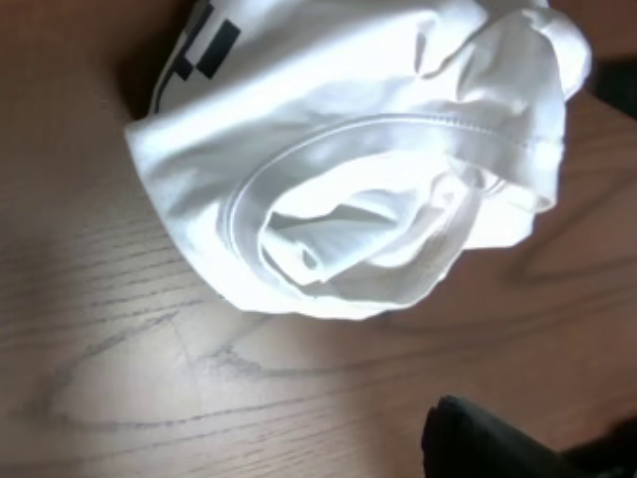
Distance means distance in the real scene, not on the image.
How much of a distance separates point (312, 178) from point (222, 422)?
0.200m

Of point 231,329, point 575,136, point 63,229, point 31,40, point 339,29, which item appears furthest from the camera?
point 575,136

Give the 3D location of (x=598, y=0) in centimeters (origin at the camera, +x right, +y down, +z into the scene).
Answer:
(15.7, -13.7, 37.7)

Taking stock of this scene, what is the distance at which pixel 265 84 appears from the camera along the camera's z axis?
240 millimetres

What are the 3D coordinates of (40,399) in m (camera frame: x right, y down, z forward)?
(-0.158, 0.092, 0.332)

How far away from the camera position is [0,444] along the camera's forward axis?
1.089 ft

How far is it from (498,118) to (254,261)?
114 millimetres

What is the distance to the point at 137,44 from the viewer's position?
0.955 ft

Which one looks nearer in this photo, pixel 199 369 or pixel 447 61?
pixel 447 61

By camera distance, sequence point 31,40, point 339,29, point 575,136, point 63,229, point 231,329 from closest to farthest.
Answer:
point 339,29 < point 31,40 < point 63,229 < point 231,329 < point 575,136

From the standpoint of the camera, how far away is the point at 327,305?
0.278 meters

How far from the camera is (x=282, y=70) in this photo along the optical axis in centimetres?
23.9

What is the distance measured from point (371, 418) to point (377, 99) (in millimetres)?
241

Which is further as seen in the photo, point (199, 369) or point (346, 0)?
point (199, 369)

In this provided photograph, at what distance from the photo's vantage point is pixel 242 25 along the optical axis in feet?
0.810

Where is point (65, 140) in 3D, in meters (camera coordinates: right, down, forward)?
(-0.128, -0.050, 0.293)

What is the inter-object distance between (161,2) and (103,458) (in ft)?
0.864

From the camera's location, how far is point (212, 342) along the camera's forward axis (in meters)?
0.359

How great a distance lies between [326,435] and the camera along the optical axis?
1.346 feet

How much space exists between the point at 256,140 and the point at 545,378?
12.11 inches

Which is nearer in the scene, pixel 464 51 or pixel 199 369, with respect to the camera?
pixel 464 51

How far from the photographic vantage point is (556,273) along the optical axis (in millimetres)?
431

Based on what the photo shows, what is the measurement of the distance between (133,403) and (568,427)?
0.314 metres
